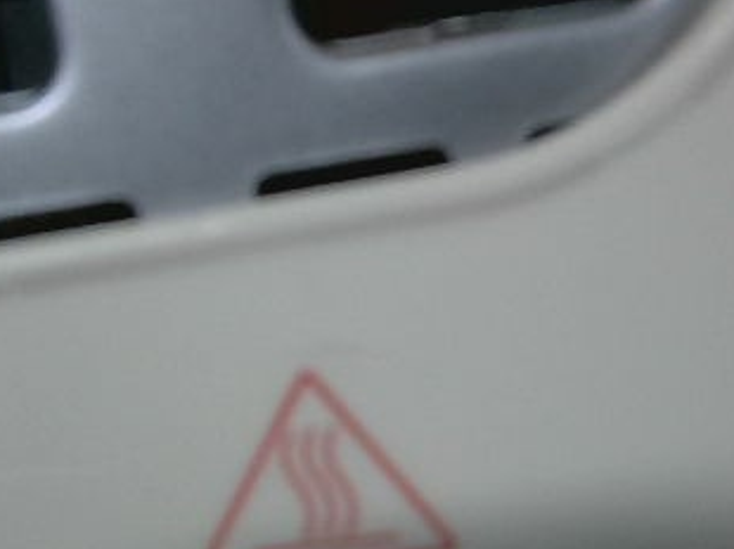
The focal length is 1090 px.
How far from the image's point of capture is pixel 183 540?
0.075 metres

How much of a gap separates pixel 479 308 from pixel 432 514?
1.5cm

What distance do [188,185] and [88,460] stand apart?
0.79 inches

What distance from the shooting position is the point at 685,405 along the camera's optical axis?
0.253ft

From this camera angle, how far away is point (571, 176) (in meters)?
0.075

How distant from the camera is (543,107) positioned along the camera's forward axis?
0.077m

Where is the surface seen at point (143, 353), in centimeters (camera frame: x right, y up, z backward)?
(-1.5, -0.5, -7.4)

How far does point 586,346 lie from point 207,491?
2.8cm

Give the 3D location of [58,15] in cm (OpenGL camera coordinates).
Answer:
(-2.1, 1.8, -7.5)

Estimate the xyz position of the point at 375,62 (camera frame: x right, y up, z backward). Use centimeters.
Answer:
(0.1, 1.5, -7.7)

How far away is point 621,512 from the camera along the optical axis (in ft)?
0.254

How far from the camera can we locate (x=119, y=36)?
2.98 inches

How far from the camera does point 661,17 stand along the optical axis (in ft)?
0.251

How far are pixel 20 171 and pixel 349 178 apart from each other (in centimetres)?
2.3

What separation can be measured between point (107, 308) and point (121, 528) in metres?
0.015

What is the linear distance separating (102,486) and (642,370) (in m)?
0.038

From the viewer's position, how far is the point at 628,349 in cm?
7.6

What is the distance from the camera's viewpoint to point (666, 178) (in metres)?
0.076
